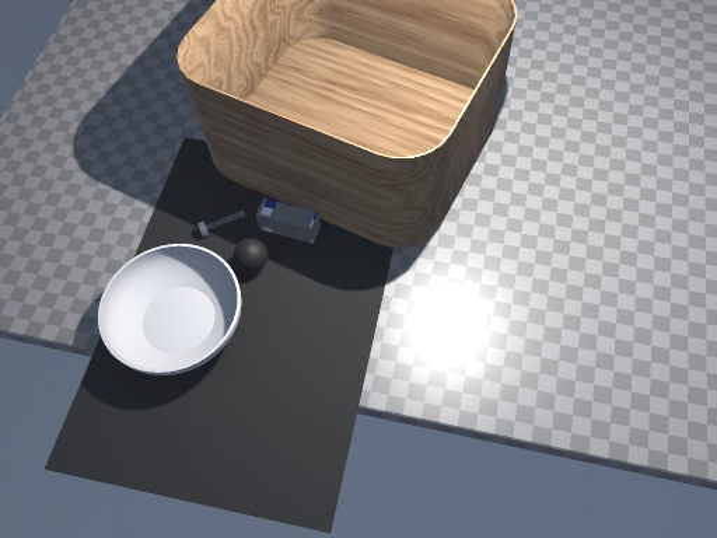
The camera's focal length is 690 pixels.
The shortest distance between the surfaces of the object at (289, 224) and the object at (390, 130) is 11 mm.
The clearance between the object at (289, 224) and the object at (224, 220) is 23 mm.
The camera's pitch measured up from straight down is 29°.
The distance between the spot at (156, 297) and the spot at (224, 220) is 132 mm.
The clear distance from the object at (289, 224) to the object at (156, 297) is 75 mm.
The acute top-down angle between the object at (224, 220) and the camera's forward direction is 70°.
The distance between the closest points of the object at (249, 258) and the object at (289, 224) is 29 mm.
